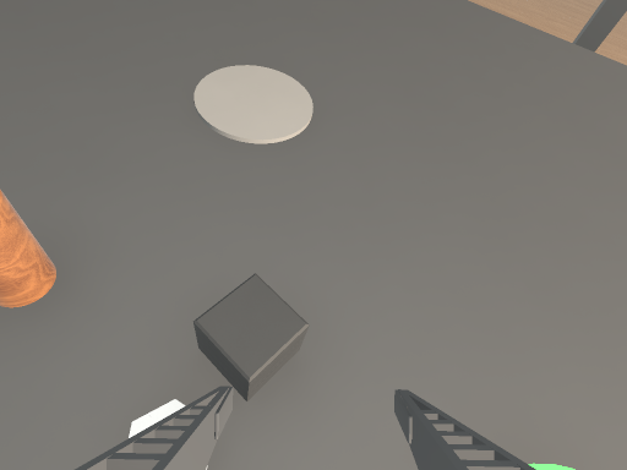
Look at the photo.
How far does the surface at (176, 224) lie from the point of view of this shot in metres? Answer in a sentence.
The z-distance from the camera to the surface at (176, 224) is 0.247 m.
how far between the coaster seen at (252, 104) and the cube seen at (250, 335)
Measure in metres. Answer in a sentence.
The estimated distance from the cube seen at (250, 335) to the coaster seen at (252, 104) is 0.210 m.
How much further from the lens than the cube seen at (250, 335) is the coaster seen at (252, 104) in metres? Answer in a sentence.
Subtracting the depth of the cube seen at (250, 335) from that of the coaster seen at (252, 104) gives 0.145 m.
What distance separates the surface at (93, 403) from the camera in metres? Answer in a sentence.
The estimated depth of the surface at (93, 403) from the camera is 0.183 m.
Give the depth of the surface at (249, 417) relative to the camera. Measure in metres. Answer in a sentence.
The camera sees the surface at (249, 417) at a depth of 0.190 m.
